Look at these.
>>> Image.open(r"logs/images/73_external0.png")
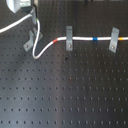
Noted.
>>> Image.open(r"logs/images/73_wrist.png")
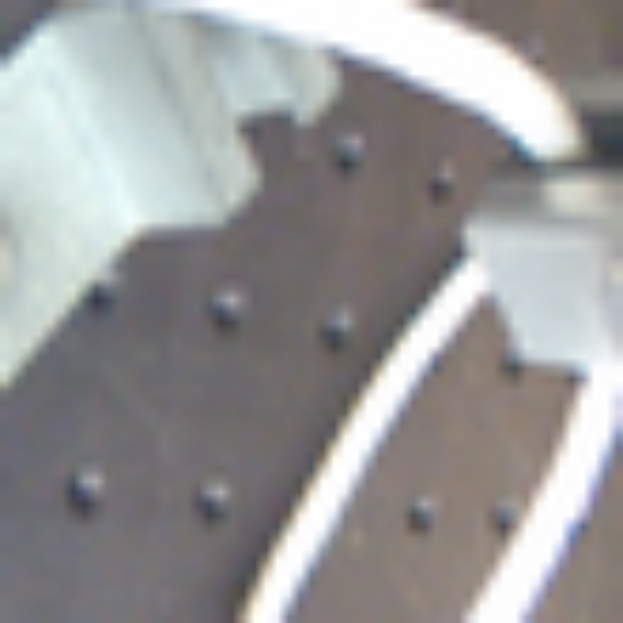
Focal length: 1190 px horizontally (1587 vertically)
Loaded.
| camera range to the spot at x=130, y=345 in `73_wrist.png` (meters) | 0.191 |
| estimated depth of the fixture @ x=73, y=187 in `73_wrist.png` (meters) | 0.182 |
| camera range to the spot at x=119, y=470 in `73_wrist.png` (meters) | 0.190 |
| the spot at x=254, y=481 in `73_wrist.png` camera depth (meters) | 0.207 |
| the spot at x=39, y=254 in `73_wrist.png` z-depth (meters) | 0.178 |
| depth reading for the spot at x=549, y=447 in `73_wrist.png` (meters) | 0.258 |
